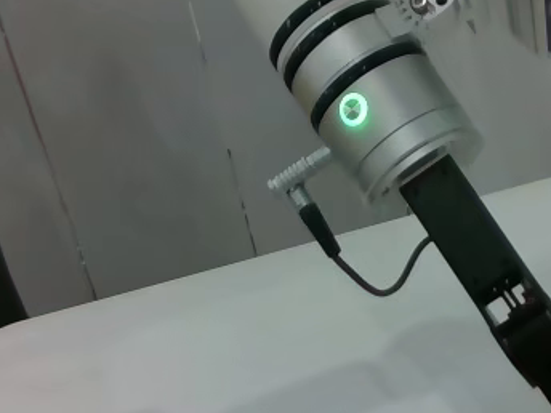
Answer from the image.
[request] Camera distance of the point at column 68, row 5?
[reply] 2.114 m
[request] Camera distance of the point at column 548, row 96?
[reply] 1.355 m
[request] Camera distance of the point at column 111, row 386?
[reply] 0.639 m
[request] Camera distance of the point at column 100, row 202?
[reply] 2.253 m
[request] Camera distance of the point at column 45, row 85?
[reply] 2.173 m
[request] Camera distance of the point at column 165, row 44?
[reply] 2.126 m
